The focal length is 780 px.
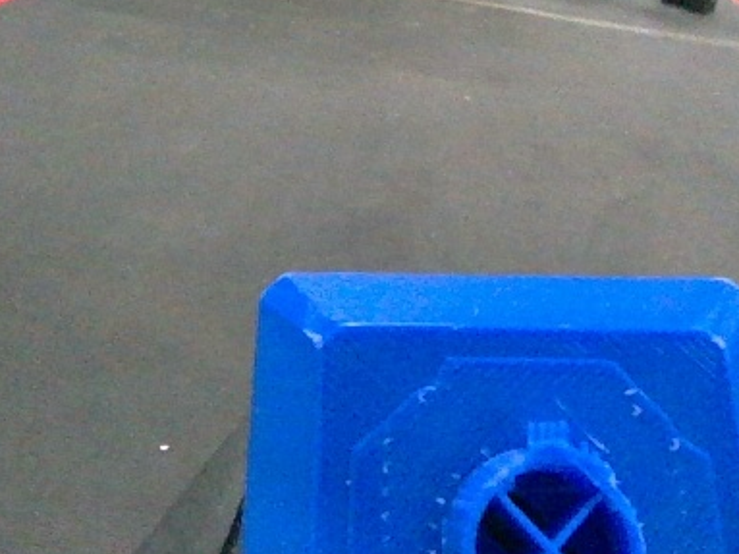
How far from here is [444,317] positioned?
0.065 meters

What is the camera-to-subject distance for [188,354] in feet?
1.559

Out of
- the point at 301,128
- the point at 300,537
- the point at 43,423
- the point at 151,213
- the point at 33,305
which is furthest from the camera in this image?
the point at 301,128

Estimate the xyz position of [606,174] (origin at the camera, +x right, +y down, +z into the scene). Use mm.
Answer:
(244, -105, 787)

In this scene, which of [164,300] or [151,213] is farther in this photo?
[151,213]

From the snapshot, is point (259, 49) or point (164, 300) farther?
point (259, 49)

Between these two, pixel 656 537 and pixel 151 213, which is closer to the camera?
pixel 656 537

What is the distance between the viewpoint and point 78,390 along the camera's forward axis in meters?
0.440

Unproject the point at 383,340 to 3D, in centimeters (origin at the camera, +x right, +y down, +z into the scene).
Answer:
(0.1, 0.5, 6.3)

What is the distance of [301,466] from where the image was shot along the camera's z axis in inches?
2.52

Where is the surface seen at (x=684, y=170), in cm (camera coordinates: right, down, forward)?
(33.8, -11.4, 81.9)

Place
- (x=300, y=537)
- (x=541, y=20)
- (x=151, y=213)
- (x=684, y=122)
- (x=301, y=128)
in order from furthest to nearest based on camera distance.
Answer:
(x=541, y=20) → (x=684, y=122) → (x=301, y=128) → (x=151, y=213) → (x=300, y=537)

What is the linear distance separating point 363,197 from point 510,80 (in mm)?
420

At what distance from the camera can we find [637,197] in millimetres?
746

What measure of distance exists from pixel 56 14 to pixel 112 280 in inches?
24.70

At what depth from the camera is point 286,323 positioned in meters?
0.066

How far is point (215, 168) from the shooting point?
685mm

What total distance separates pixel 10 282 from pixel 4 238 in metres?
0.057

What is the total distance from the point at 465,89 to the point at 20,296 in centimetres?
60.7

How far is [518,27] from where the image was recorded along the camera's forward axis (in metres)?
1.218

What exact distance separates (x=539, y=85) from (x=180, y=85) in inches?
17.90

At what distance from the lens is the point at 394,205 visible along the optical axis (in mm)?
668
